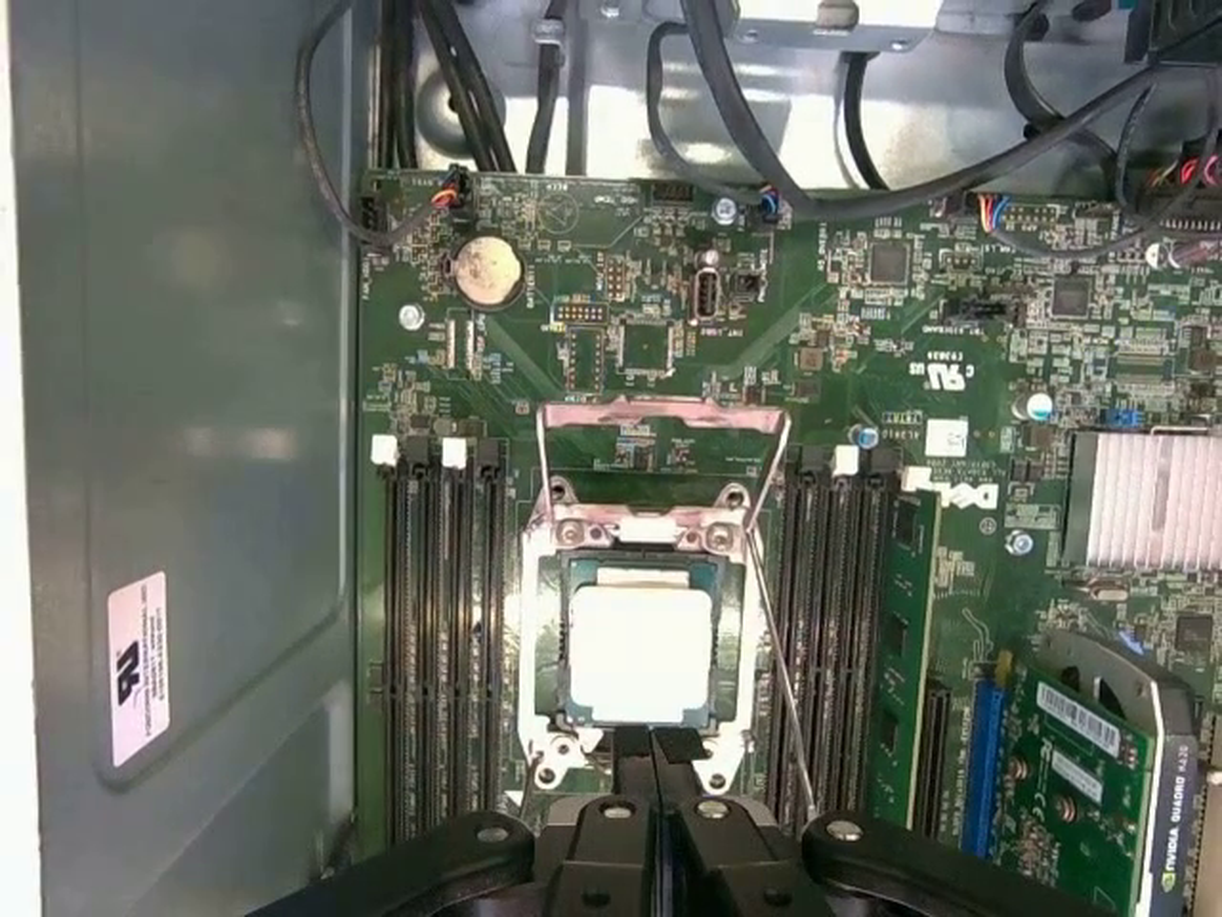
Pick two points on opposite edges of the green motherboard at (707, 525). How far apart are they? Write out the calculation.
Real size ≈ 23.3 cm
Edges: (359, 509), (1095, 543)
Apparent size = √((1095 - 359)² + (543 - 509)²) = 737 px
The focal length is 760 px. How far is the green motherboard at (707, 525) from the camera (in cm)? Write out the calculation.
Distance = focal length × real size / apparent size = 760 × 23.3 / 737 = 24.0 cm
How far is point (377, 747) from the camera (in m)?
0.250
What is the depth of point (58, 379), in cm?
10.7
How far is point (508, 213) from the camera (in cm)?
23.4
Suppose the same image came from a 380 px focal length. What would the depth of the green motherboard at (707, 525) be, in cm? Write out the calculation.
Distance = focal length × real size / apparent size = 380 × 23.3 / 737 = 12.0 cm
